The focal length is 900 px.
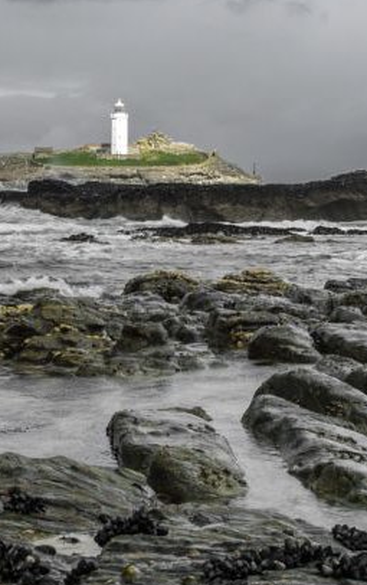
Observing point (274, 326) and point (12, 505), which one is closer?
point (12, 505)

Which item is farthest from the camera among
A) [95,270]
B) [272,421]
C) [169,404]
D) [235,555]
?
[95,270]

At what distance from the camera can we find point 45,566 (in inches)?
264

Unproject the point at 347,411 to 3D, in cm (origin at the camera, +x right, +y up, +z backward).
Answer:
(253, -184, -1409)

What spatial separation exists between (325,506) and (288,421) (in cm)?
274

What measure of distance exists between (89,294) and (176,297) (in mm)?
3753

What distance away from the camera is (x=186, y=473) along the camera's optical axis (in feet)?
35.3

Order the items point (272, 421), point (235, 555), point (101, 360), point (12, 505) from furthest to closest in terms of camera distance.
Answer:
1. point (101, 360)
2. point (272, 421)
3. point (12, 505)
4. point (235, 555)

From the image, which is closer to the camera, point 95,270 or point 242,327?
point 242,327

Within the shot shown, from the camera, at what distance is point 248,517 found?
29.2 feet

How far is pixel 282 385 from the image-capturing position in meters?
15.1

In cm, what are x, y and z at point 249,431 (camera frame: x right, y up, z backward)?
(99, -210, -1366)

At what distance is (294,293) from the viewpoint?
29.1m

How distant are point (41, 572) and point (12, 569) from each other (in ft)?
0.71

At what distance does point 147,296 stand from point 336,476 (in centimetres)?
1924

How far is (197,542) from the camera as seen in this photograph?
7677 mm

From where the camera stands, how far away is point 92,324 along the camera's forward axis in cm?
2221

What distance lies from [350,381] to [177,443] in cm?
575

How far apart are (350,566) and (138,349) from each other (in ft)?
46.5

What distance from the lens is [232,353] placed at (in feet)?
67.7

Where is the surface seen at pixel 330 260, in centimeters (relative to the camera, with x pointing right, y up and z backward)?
(812, 180, -5035)

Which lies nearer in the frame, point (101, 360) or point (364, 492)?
point (364, 492)

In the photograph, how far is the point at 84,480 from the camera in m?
9.99
